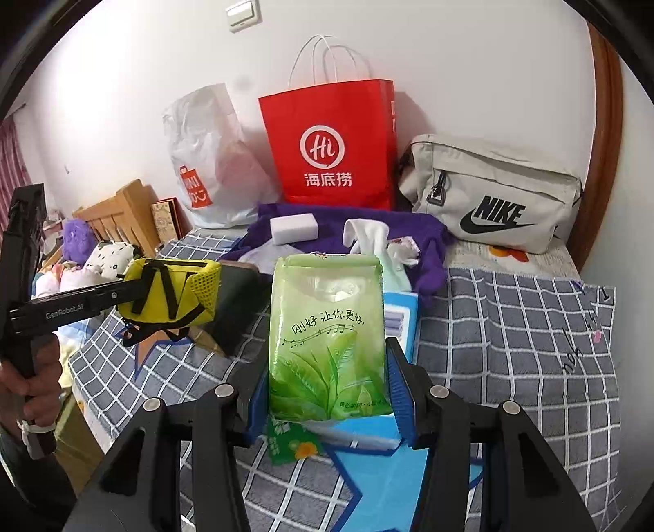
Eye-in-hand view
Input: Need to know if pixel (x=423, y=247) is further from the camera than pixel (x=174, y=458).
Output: yep
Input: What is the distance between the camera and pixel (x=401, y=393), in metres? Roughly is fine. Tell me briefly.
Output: The distance between the lens and pixel (x=401, y=393) is 0.08 metres.
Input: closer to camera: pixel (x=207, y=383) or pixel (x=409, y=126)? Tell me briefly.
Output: Between pixel (x=207, y=383) and pixel (x=409, y=126), the one closer to the camera is pixel (x=207, y=383).
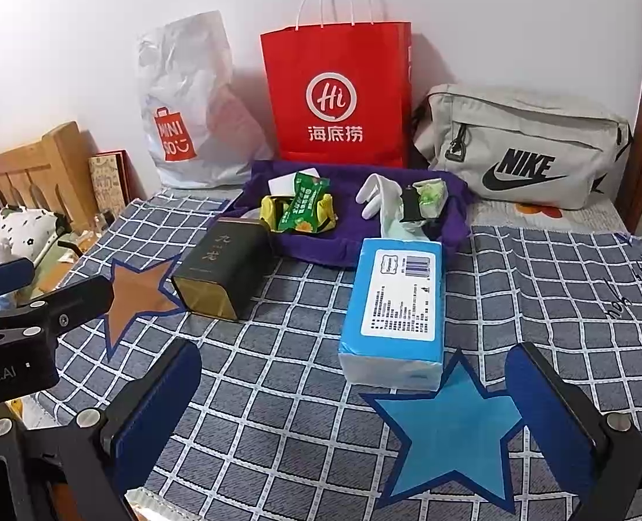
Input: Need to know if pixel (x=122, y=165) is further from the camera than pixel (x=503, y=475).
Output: yep
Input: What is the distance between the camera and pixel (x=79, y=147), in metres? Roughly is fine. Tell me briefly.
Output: The distance between the lens and pixel (x=79, y=147) is 0.87 metres.
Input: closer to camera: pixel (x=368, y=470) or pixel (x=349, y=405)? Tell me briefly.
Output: Between pixel (x=368, y=470) and pixel (x=349, y=405), the one closer to the camera is pixel (x=368, y=470).
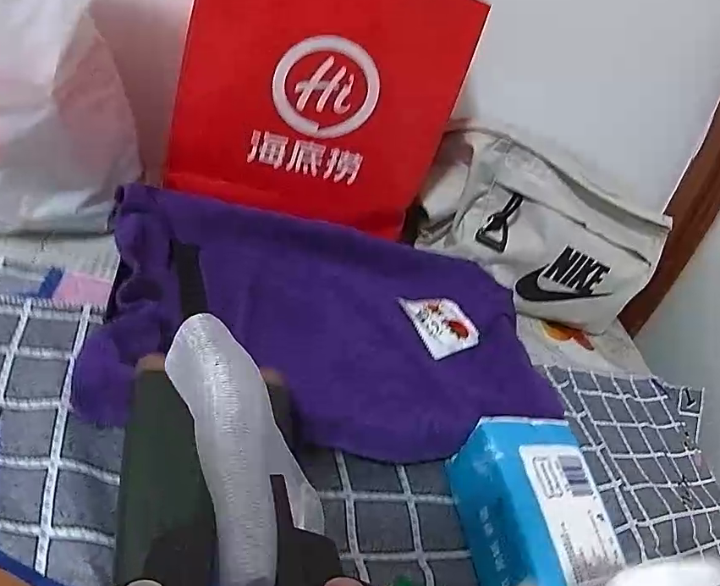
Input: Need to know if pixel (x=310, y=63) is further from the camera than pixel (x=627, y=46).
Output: nope
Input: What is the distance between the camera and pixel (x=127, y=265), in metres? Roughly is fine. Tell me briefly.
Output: The distance between the lens and pixel (x=127, y=265) is 0.32 metres.
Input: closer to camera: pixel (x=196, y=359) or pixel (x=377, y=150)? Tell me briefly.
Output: Between pixel (x=196, y=359) and pixel (x=377, y=150), the one closer to the camera is pixel (x=196, y=359).
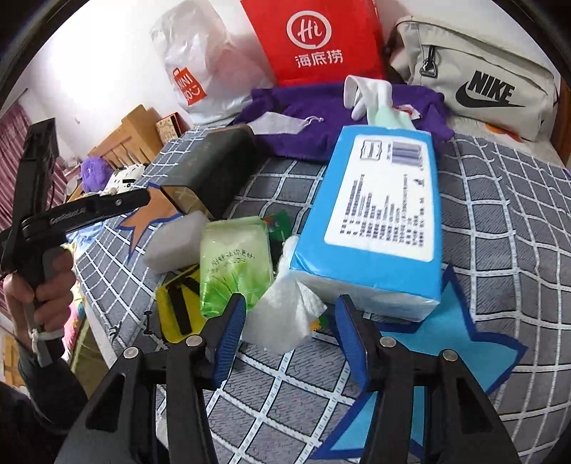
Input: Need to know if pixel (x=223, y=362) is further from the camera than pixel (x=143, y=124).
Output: nope
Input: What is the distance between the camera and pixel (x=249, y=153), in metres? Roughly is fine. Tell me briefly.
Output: The distance between the lens and pixel (x=249, y=153) is 0.26 metres.
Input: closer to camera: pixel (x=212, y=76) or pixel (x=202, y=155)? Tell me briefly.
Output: Between pixel (x=212, y=76) and pixel (x=202, y=155), the one closer to the camera is pixel (x=202, y=155).
